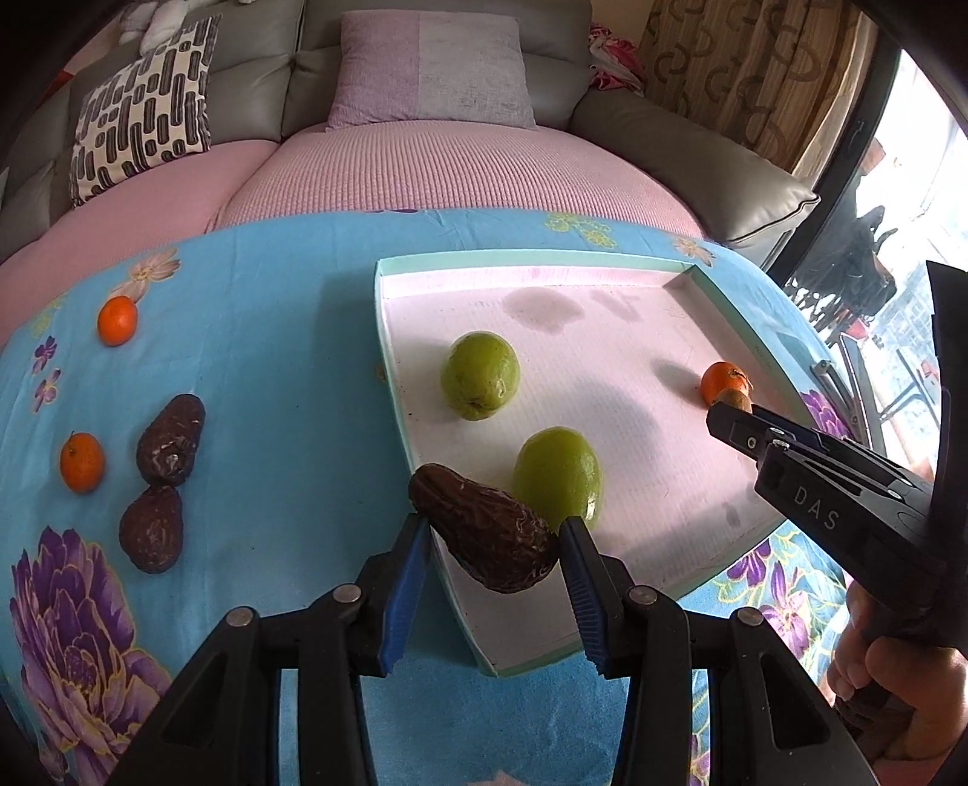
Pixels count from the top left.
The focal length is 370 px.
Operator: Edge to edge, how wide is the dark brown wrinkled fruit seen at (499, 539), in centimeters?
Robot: 2.5 centimeters
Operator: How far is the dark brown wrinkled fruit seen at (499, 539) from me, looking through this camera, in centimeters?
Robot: 10.4 centimeters
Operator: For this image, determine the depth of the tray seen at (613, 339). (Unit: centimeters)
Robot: 24.0 centimeters
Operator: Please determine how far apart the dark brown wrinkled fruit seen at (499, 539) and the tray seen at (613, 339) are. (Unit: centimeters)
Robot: 18.3 centimeters
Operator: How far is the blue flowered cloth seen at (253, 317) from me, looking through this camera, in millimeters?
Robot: 197 millimeters
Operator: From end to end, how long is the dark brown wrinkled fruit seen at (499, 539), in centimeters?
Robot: 5.3 centimeters
